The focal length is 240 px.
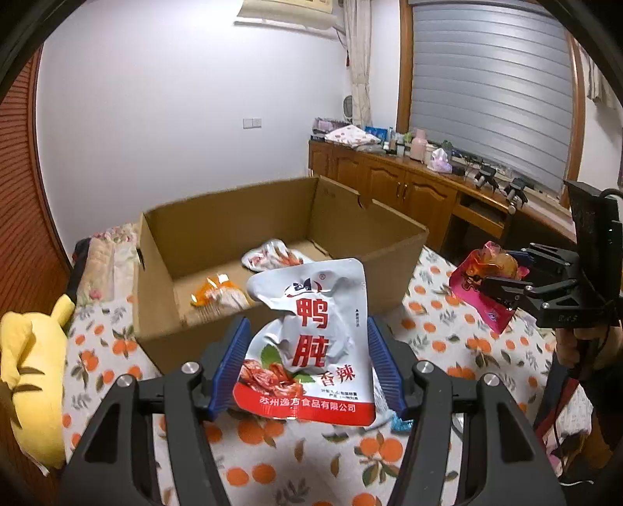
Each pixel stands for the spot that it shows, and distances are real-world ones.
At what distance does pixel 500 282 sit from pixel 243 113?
210.2 centimetres

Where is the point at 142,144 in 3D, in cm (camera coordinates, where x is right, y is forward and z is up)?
(-128.2, 135.0, 87.6)

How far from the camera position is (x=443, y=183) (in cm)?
118.4

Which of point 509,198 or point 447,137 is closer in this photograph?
point 509,198

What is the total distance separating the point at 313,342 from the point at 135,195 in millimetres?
2066

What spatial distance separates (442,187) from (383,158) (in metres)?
0.50

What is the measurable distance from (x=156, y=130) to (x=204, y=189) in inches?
27.17

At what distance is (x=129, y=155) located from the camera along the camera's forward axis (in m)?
1.32

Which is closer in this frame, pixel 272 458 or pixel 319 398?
pixel 319 398

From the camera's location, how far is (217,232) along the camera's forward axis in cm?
35.4

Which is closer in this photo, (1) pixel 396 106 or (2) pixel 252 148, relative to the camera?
(1) pixel 396 106

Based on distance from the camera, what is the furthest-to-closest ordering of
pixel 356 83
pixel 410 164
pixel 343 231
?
pixel 356 83 > pixel 410 164 > pixel 343 231

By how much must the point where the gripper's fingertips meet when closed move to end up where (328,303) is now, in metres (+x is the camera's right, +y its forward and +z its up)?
(0.010, -0.009, 0.012)

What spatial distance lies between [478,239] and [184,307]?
1.66 m

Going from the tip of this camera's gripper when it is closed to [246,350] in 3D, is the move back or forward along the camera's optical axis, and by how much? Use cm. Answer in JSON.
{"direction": "back", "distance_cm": 2.7}

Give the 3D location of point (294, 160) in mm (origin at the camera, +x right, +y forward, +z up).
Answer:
(-145, 2215, 969)

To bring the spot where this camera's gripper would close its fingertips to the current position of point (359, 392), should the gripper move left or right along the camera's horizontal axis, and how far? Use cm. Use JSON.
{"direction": "right", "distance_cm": 2.4}

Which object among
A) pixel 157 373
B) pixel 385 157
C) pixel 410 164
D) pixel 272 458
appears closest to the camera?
pixel 272 458

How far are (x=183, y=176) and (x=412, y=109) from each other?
1.99m

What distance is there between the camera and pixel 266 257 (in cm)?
38.3

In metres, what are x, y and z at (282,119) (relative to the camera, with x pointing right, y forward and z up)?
(-0.248, 1.910, 1.266)

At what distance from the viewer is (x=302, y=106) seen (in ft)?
6.32

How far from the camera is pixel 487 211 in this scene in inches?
42.36

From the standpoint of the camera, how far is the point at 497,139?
3.595 feet

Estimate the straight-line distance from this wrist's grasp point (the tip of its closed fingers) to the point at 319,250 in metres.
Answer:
0.30

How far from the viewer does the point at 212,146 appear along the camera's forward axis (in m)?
1.71

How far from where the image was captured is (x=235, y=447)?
15.9cm
